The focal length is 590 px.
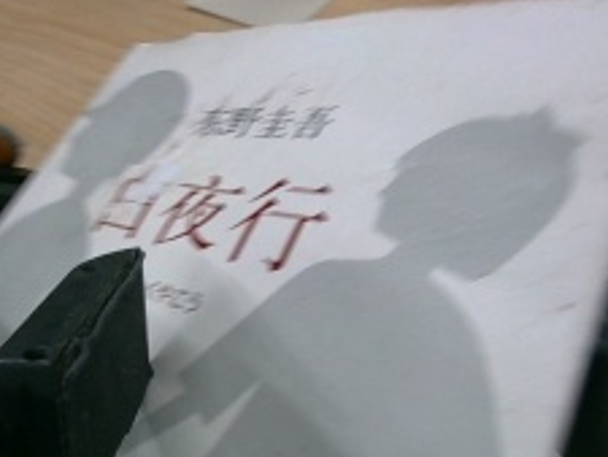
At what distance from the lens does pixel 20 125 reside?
0.30 m

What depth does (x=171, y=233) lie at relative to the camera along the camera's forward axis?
139 millimetres

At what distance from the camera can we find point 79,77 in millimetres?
319

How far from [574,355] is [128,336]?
0.202 ft

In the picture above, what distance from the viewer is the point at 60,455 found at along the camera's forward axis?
6.6 centimetres

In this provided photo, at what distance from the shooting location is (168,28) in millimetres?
324

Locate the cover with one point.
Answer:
[344,279]

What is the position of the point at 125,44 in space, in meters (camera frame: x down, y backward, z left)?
(-0.102, -0.327, 0.100)

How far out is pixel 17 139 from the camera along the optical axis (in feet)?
0.98

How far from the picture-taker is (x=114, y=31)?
342 millimetres

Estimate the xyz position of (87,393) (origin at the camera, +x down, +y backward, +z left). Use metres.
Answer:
(0.021, -0.071, 0.027)

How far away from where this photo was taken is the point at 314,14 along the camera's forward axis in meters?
0.29
